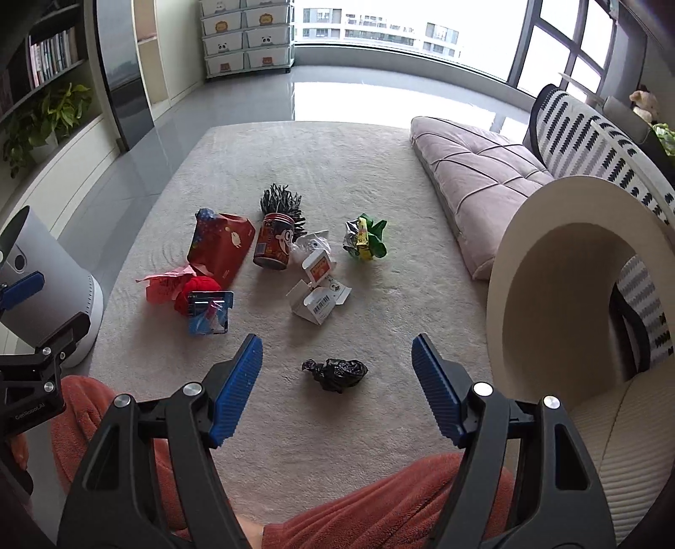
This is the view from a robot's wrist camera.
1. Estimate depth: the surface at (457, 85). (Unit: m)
approx. 1.742 m
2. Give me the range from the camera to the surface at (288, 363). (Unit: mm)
approx. 382 mm
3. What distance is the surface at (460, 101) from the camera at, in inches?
approx. 54.9 in
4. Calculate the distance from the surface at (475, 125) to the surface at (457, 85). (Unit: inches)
approx. 45.5 in
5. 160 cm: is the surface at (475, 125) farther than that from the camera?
nope
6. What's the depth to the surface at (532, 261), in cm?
approx. 31.4 cm
